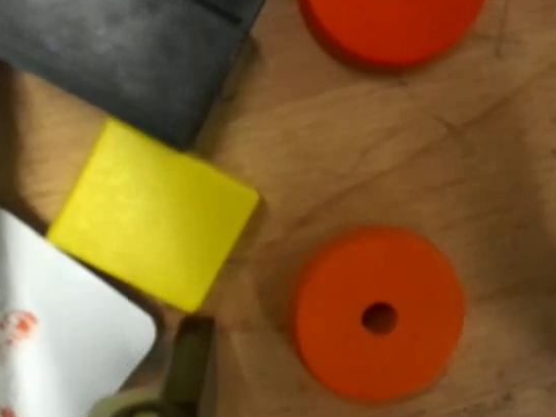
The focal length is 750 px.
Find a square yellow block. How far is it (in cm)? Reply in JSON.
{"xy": [155, 215], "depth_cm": 14.1}
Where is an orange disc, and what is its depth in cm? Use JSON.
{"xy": [378, 295], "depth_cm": 15.0}
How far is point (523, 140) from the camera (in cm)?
15.6
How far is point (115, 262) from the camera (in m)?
0.14
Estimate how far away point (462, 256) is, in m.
0.16
